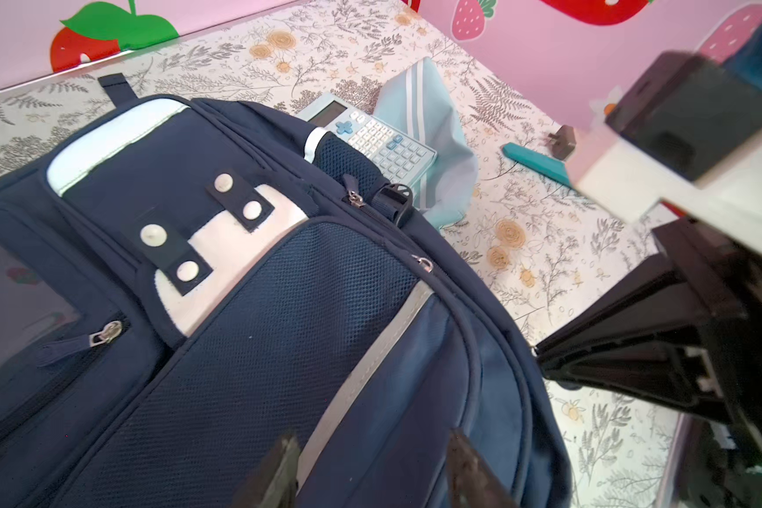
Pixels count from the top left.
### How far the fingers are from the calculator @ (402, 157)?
Roughly 11.4 in.

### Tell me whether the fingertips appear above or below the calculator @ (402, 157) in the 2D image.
Below.

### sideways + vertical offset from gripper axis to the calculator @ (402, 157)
1.4 in to the right, 2.0 in up.

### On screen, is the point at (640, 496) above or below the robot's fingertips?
Below.

